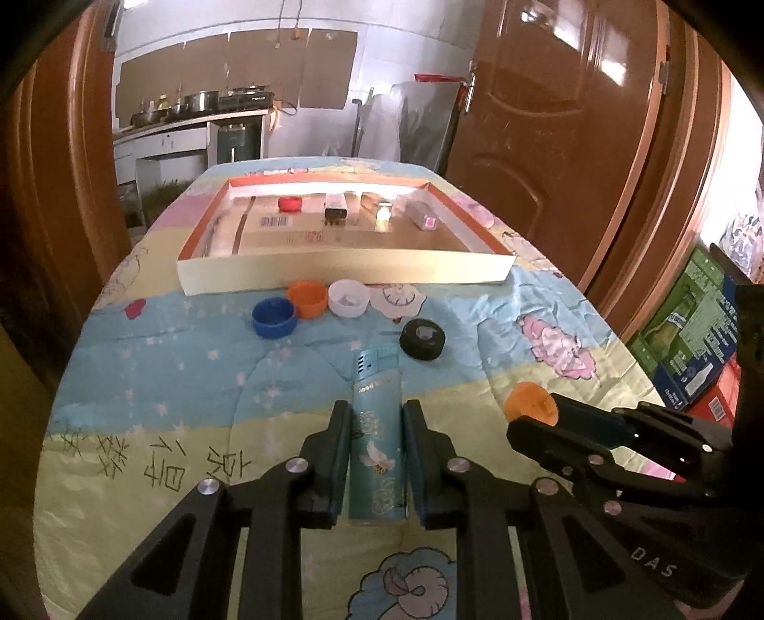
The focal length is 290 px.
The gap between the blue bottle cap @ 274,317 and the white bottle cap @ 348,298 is 2.4 cm.
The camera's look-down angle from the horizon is 40 deg.
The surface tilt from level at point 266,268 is 89 deg.
